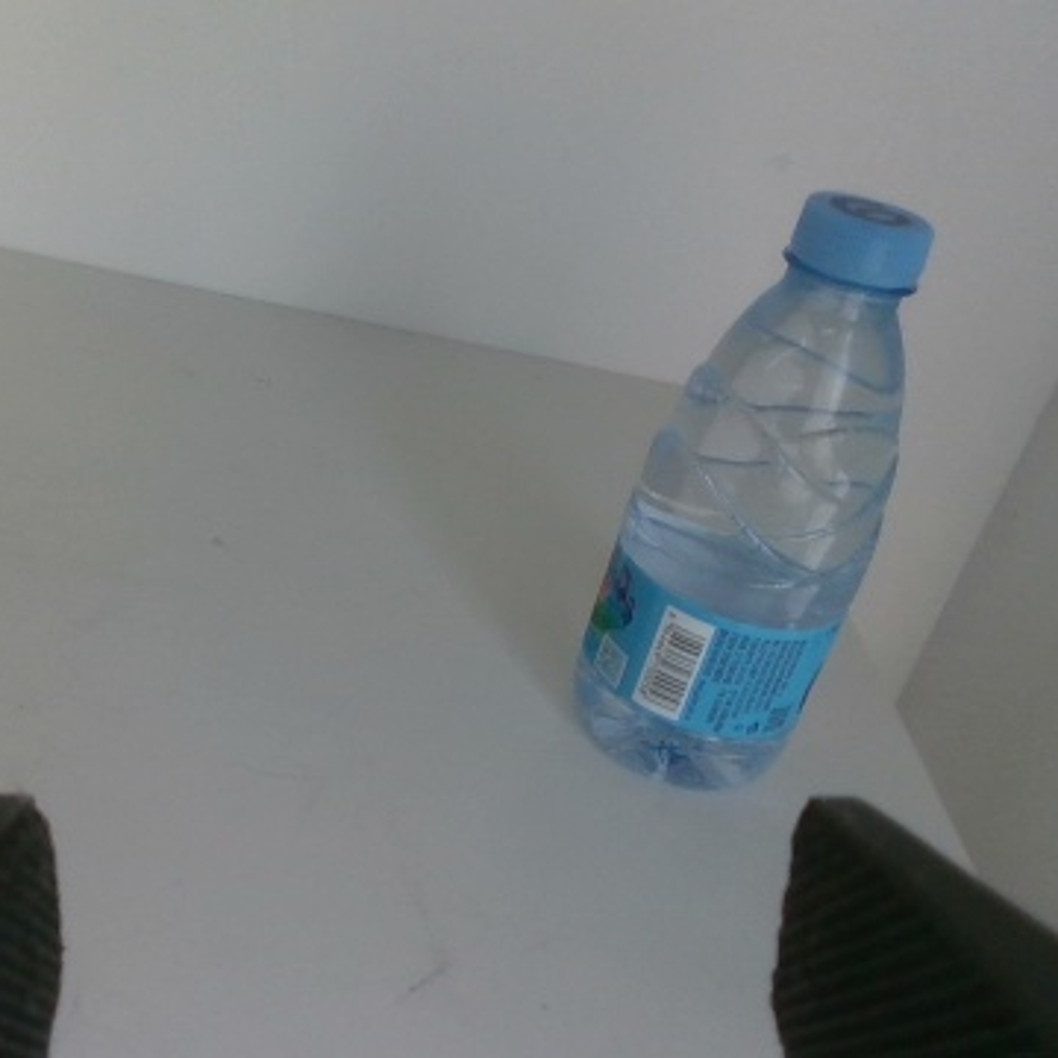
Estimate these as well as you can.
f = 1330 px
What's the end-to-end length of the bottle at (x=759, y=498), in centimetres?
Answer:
about 17.0 cm
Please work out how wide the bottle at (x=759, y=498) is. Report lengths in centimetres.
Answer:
about 6.3 cm
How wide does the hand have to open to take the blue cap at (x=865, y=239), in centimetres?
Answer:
about 3.1 cm
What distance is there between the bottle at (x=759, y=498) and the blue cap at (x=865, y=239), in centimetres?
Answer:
about 7.0 cm
